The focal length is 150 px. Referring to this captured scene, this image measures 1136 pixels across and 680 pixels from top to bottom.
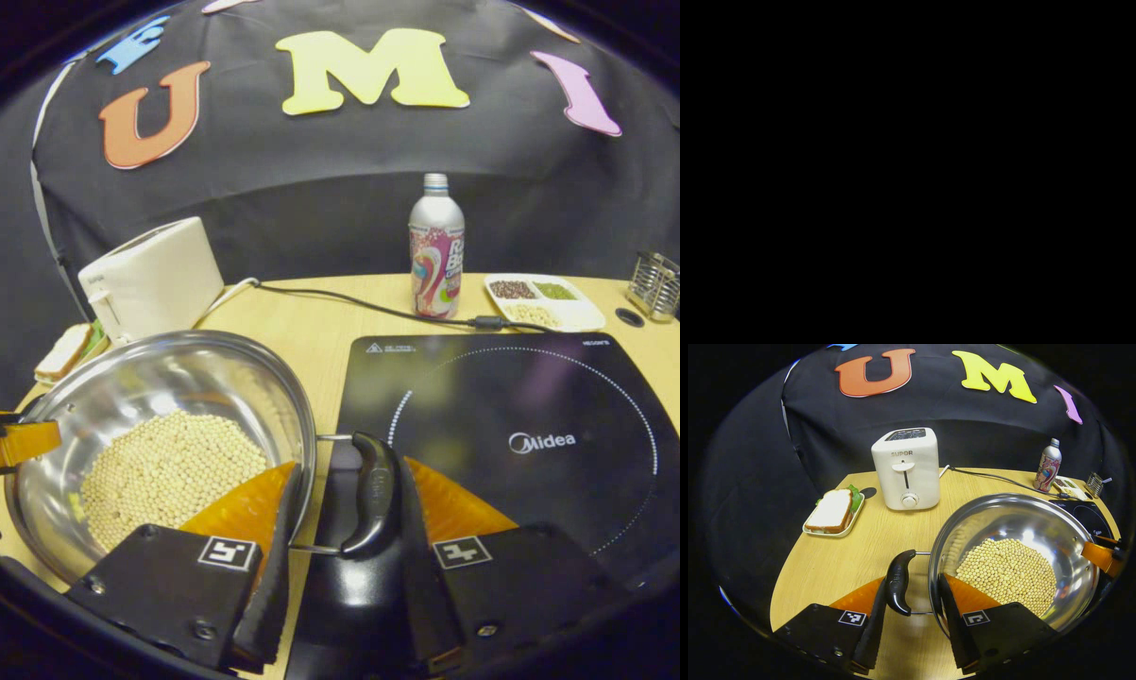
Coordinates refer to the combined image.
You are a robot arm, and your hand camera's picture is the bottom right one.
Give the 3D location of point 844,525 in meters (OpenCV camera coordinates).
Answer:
(-0.130, 0.027, 0.266)

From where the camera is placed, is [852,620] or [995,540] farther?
[995,540]

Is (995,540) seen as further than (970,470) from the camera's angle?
No

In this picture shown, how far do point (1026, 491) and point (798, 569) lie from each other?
58.9 cm

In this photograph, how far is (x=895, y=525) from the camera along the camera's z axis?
0.932ft

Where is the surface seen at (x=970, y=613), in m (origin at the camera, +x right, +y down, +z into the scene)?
(0.034, 0.069, 0.065)

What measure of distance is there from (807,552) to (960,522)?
0.982ft

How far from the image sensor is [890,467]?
0.774 feet

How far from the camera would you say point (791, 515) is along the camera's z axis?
472 millimetres

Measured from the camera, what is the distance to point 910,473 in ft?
0.798

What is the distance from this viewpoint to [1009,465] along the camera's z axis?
48.9 centimetres

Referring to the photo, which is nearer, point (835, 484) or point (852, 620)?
point (852, 620)

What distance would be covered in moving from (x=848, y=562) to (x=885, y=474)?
0.608 ft

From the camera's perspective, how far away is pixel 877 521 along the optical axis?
29.6 cm

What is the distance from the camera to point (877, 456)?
0.738 feet

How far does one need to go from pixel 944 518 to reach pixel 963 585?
0.607 feet

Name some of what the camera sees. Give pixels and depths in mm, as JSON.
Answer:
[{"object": "pot", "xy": [1013, 558], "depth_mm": 179}]

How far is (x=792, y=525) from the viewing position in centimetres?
47.8
